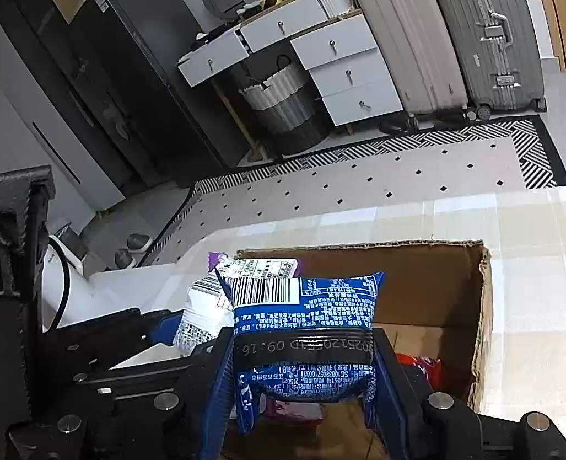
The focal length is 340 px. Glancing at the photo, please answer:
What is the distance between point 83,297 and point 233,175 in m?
1.453

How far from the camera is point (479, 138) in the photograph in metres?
1.249

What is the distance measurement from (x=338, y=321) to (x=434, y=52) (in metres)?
1.521

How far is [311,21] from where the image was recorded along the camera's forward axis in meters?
1.350

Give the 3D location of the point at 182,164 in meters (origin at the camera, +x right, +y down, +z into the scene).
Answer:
(-0.744, -0.490, 2.390)

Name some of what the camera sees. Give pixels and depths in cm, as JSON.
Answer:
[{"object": "dark fridge", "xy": [132, 82], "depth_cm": 196.7}, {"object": "blue packet", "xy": [306, 319], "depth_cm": 11.5}]

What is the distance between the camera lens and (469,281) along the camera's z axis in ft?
0.660

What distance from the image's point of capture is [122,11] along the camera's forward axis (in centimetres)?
158.2

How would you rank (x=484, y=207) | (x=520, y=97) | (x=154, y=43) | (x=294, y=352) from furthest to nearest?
(x=154, y=43) → (x=520, y=97) → (x=484, y=207) → (x=294, y=352)

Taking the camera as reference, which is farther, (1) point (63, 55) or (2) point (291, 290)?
(1) point (63, 55)

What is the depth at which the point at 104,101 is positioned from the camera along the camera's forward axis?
223.0cm

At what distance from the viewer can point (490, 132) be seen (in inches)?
48.83

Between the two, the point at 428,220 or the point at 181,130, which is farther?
the point at 181,130

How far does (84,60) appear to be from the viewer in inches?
77.22

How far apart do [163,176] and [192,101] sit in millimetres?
882

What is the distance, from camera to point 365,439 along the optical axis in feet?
0.743

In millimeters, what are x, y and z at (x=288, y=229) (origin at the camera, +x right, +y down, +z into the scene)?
(8, -1, 516)

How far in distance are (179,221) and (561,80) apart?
2.472 meters
